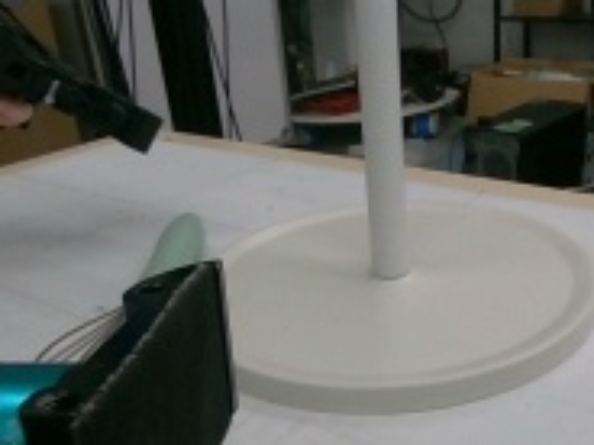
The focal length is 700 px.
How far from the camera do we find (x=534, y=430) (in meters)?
0.244

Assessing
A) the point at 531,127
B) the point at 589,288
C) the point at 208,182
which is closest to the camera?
the point at 589,288

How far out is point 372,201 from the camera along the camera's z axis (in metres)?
0.342

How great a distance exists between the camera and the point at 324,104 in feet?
10.361

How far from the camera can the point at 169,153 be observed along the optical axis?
669 mm

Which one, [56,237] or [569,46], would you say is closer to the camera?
[56,237]

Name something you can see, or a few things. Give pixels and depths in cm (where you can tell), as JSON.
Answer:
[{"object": "stand", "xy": [414, 288], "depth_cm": 33.8}, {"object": "whisk handle", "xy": [172, 243]}]

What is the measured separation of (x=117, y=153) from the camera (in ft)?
2.245

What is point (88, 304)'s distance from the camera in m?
0.393

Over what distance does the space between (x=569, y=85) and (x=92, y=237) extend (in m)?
2.444

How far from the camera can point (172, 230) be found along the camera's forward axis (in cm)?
42.8

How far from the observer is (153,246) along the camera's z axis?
0.461 metres

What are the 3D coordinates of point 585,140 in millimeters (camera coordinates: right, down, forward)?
(824, -239, 1917)

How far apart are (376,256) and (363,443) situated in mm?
120

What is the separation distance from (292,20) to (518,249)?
3.118m

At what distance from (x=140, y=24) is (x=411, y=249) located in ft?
4.120

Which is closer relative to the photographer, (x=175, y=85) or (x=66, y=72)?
(x=66, y=72)

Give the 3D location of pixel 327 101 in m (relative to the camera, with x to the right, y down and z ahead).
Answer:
(0.150, -0.532, 3.171)
